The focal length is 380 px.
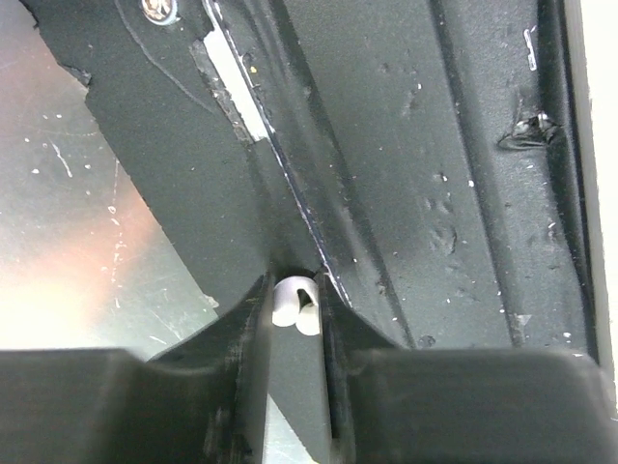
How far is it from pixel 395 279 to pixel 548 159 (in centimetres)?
6.7

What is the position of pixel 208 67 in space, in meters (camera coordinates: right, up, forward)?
(-0.034, 0.054, 0.123)

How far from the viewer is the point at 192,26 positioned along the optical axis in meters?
0.118

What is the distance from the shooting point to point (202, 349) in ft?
0.260

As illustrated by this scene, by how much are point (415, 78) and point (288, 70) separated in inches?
1.56

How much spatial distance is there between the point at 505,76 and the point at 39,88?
0.162 m

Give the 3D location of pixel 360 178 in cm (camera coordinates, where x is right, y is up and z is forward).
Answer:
(1.7, 2.0, 13.3)

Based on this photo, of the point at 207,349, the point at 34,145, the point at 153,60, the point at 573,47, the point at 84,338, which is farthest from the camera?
the point at 84,338

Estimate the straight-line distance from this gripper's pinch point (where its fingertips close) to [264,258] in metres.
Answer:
0.019

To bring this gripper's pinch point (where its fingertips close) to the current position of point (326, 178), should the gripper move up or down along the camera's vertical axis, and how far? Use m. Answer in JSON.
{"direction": "up", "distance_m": 0.039}

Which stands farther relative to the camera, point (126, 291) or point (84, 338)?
point (84, 338)

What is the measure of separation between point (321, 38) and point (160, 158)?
2.91 inches

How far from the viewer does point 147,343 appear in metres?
0.204

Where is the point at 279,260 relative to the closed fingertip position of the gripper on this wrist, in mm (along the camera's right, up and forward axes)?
(-7, 9, 7)

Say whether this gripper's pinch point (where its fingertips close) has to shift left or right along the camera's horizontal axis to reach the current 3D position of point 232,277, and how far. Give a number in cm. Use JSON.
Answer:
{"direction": "left", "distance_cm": 2.9}

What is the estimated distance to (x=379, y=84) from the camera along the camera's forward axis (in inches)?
4.61

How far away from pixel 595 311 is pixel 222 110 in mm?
157

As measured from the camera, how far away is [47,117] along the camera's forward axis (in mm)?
146

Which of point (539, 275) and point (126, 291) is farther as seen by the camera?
point (126, 291)

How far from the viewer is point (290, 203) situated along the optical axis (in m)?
0.141

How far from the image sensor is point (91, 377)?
34mm

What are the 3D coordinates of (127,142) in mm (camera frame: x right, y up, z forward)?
(-70, 35, 144)

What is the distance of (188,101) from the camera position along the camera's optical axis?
0.428ft

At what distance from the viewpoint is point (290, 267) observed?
0.157 meters

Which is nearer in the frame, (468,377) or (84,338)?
(468,377)

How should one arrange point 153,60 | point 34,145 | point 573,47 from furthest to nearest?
point 34,145, point 153,60, point 573,47
